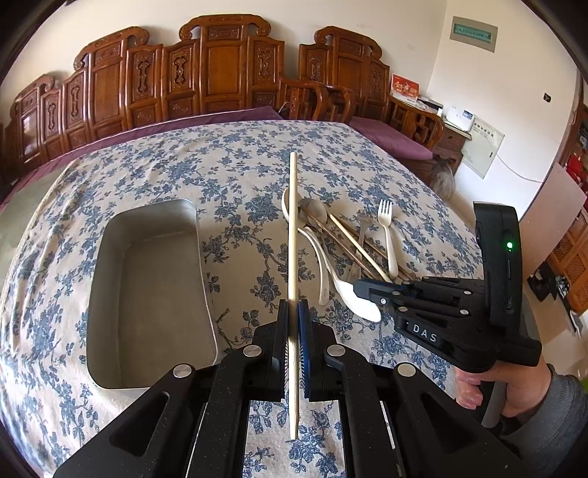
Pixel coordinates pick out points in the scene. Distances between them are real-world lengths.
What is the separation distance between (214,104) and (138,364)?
1292 mm

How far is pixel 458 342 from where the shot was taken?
105 millimetres

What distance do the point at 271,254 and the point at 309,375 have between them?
213 millimetres

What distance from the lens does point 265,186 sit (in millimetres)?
375

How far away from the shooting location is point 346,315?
0.235 m

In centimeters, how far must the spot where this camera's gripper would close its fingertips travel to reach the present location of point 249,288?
12.2

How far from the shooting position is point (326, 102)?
71.7 cm

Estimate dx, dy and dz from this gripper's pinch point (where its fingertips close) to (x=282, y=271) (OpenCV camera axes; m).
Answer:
(-0.013, -0.010, 0.133)

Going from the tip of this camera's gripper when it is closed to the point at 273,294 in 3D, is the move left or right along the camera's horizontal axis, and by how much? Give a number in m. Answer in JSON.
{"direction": "left", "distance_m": 0.022}

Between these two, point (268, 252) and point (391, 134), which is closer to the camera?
point (268, 252)

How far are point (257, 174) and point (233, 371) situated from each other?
38.0 cm

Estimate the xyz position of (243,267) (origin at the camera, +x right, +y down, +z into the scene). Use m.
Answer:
(-0.059, 0.021, 0.259)

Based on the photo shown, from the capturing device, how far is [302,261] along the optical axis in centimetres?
27.5

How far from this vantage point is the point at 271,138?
1.753ft

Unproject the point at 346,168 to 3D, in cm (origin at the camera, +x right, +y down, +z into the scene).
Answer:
(11.5, -17.9, 46.6)

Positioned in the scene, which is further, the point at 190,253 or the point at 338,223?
the point at 338,223

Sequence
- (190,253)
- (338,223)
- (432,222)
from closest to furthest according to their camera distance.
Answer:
(190,253)
(338,223)
(432,222)

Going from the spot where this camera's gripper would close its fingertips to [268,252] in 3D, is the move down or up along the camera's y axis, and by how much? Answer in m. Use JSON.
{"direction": "up", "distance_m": 0.032}

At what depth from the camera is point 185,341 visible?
0.190 metres

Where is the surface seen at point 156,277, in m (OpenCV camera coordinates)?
(-0.162, 0.032, 0.230)

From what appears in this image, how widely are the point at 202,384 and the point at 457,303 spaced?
19.6cm

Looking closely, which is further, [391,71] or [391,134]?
[391,71]

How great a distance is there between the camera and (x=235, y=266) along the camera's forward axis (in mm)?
260

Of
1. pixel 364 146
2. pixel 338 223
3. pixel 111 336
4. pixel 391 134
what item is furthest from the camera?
pixel 391 134

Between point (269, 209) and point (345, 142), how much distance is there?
40.3 cm

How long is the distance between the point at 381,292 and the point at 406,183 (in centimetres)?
39.5

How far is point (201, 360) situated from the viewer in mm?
181
